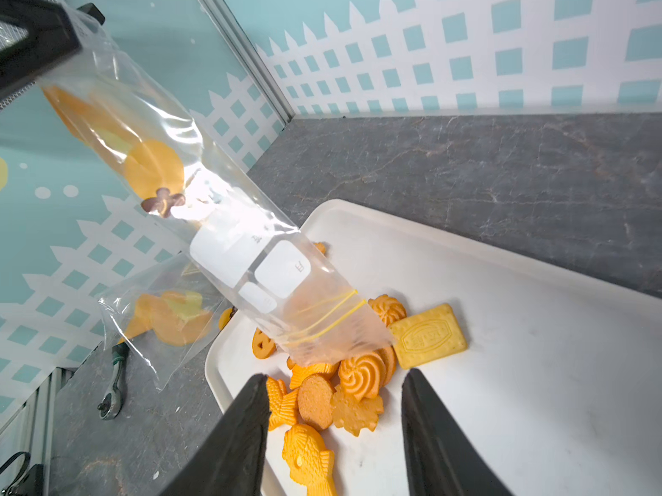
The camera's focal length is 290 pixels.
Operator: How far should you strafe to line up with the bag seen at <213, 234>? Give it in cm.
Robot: Left by 6 centimeters
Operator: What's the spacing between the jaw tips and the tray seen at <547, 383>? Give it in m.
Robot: 0.19 meters
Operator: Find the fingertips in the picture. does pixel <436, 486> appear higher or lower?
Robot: Lower
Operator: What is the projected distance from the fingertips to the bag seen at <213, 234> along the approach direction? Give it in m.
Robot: 0.06 meters
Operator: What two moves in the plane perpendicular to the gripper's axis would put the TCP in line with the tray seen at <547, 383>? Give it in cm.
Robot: Right by 15 centimeters and down by 9 centimeters
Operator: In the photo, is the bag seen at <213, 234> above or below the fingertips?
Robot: Above
